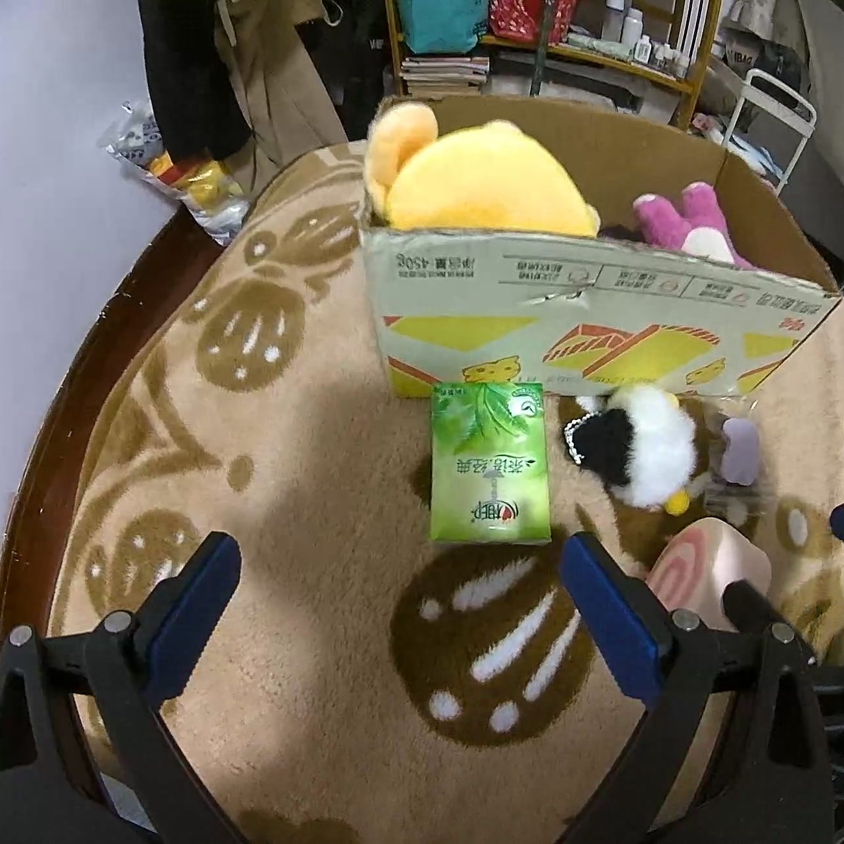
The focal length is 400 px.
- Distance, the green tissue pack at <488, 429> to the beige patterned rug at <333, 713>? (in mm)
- Approx. 162 mm
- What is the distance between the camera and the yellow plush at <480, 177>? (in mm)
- Approx. 110 mm
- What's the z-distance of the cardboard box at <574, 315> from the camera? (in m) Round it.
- Approx. 0.14 m
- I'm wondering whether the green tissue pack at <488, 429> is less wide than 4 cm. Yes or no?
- No
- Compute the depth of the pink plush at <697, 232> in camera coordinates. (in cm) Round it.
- Approx. 17 cm
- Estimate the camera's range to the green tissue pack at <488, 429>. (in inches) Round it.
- Approx. 7 in
